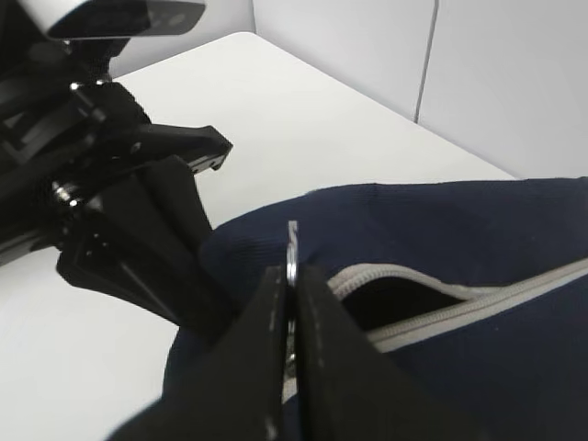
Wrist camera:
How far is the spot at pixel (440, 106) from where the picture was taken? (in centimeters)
Around 59.8 cm.
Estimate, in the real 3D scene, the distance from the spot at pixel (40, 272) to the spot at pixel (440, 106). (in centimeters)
Around 51.4 cm.
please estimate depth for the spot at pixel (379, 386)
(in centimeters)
Around 6.8 cm.
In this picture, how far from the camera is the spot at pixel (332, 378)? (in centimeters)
Around 7.0 cm.
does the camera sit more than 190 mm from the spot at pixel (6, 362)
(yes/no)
Yes.
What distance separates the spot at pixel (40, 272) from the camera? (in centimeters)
Around 47.3 cm.
